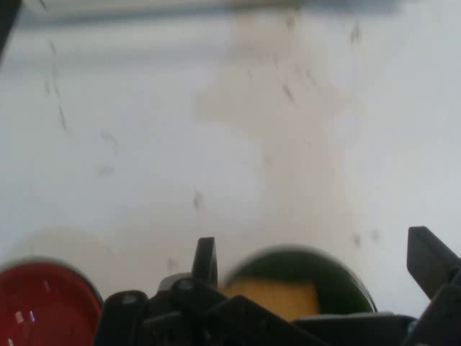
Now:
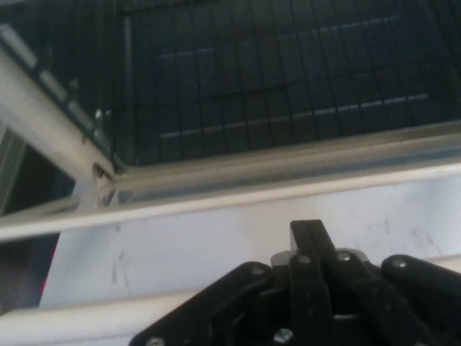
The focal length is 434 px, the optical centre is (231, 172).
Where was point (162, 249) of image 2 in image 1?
[92, 66]
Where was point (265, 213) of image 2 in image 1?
[180, 44]
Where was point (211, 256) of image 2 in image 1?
[131, 73]
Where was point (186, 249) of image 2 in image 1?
[111, 67]
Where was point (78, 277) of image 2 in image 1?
[22, 83]
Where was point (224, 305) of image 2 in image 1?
on the gripper
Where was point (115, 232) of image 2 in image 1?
[55, 51]
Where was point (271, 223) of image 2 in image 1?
[184, 52]
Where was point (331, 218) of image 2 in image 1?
[233, 51]
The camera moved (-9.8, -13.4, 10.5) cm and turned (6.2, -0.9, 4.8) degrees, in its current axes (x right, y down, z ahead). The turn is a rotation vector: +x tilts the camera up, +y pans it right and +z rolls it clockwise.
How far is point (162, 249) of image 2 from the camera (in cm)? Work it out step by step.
Match in image 1: (92, 66)
Lens distortion: small
Without the rotation = (92, 66) rotated by (-6.2, 0.9, -4.8) degrees = (96, 126)
Disparity in y = 126 − 249 = -123 px
Pixels from centre = 126 − 172 = -46 px
Depth = (focal length × move down − pixels from centre × move ahead) / disparity = (434 × (-13.4) − (-46) × 10.5) / (-123) = (-5815.6 − (-483)) / (-123) = -5332.6 / (-123) = 43.4 cm
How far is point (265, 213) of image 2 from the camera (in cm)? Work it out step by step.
Match in image 1: (180, 44)
Lens distortion: small
Without the rotation = (180, 44) rotated by (-6.2, 0.9, -4.8) degrees = (180, 98)
Disparity in y = 98 − 213 = -115 px
Pixels from centre = 98 − 172 = -74 px
Depth = (focal length × move down − pixels from centre × move ahead) / disparity = (434 × (-13.4) − (-74) × 10.5) / (-115) = (-5815.6 − (-777)) / (-115) = -5038.6 / (-115) = 43.8 cm
